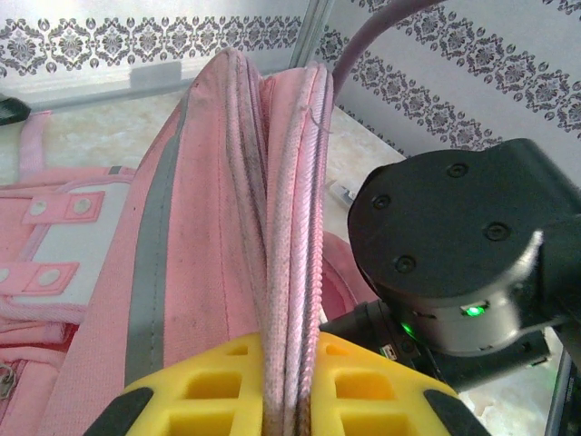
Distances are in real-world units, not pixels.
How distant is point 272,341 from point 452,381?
131mm

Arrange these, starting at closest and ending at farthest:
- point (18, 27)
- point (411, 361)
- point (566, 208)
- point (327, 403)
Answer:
1. point (327, 403)
2. point (566, 208)
3. point (411, 361)
4. point (18, 27)

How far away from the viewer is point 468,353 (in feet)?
0.44

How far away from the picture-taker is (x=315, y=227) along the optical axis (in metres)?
0.08

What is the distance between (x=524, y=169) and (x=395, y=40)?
2.350 ft

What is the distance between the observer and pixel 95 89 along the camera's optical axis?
55.0 cm

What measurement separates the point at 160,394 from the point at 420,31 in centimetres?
78.7

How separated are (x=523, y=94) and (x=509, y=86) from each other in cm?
2.6

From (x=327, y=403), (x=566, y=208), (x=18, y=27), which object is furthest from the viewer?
(x=18, y=27)

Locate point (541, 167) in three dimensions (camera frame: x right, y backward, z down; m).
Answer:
(0.080, -0.109, -0.017)

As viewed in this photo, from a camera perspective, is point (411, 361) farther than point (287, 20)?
No

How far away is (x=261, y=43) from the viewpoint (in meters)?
0.75

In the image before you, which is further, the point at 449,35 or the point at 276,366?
the point at 449,35

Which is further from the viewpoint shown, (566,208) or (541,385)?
(541,385)

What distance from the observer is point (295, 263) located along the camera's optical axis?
0.07 m

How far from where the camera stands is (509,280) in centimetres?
9.9

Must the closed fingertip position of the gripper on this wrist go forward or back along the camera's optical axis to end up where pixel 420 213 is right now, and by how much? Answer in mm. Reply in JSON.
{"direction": "forward", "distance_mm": 26}

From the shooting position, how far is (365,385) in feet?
0.24

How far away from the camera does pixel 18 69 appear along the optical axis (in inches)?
18.14

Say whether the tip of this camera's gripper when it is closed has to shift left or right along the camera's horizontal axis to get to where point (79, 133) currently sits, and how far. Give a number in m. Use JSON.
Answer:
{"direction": "left", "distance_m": 0.279}

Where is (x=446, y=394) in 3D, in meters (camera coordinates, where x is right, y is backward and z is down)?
(0.029, -0.063, 0.031)

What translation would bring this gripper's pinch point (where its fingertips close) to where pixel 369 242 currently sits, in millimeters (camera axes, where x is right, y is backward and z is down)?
(29, -30, -27)

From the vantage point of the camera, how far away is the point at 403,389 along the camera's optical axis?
65 millimetres

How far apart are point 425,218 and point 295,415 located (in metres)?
0.08

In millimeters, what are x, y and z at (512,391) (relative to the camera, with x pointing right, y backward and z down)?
(268, -415, 200)

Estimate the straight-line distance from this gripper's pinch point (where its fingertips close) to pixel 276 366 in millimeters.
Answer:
29

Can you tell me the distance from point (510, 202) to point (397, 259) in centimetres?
3.8
